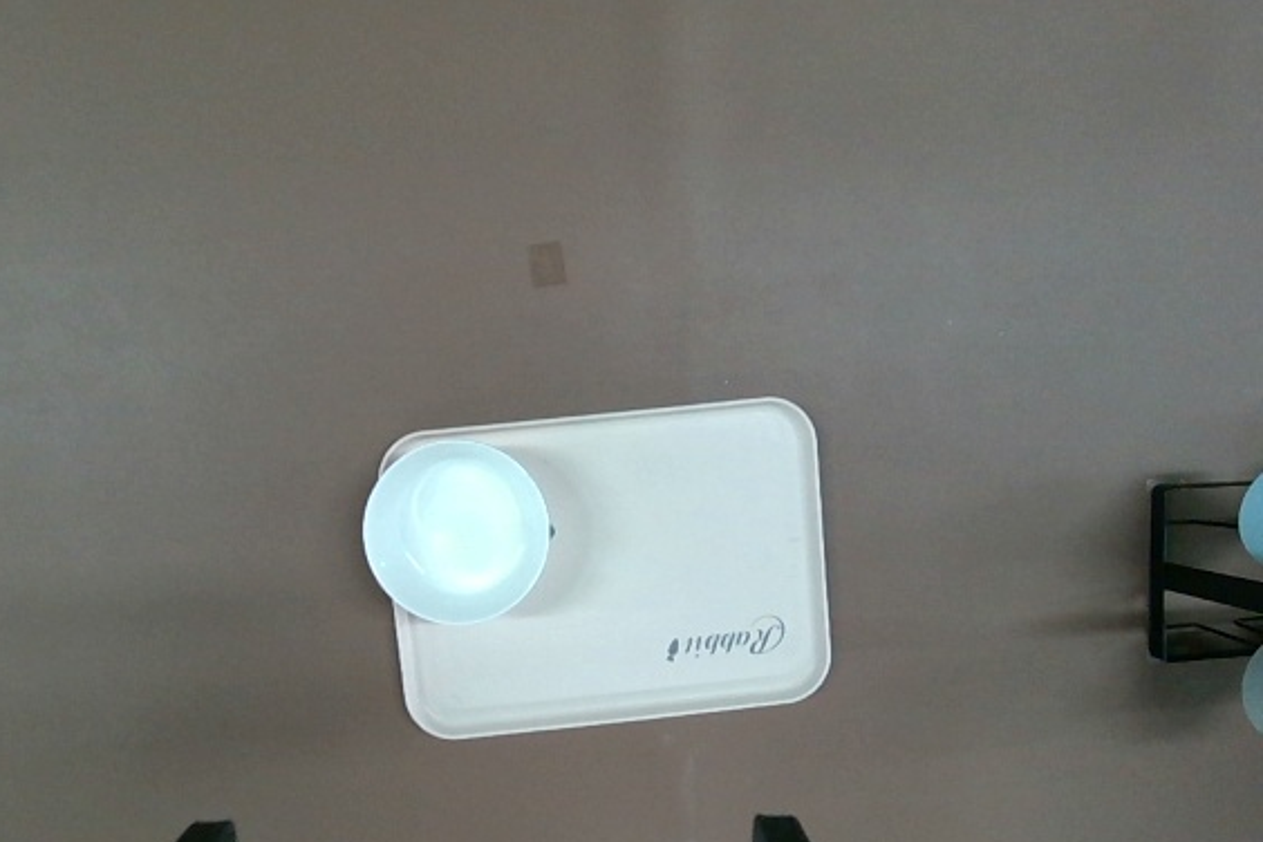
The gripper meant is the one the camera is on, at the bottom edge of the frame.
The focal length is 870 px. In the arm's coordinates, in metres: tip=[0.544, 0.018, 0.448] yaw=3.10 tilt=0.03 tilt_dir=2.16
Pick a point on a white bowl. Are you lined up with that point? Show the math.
White bowl: at (453, 520)
Spot straight below the gripper: (526, 529)
Offset right in the image ≈ -0.049 m
Offset up in the image ≈ 0.006 m
Image right, in the arm's axes = (cos(yaw), sin(yaw)) = (cos(3.10), sin(3.10)) = (-0.999, 0.042)
Image up, in the arm's axes = (-sin(yaw), cos(yaw)) = (-0.042, -0.999)
Move = offset right × image right + offset up × image up = -0.049 × (-0.999, 0.042) + 0.006 × (-0.042, -0.999) = (0.049, -0.008) m
Target = tip + move = (0.544, 0.018) + (0.049, -0.008) = (0.593, 0.010) m
Distance to move = √(0.049² + (-0.008)²) = 0.050 m
Lined up (within 0.02 m)? 0.050 ≥ 0.02, so no
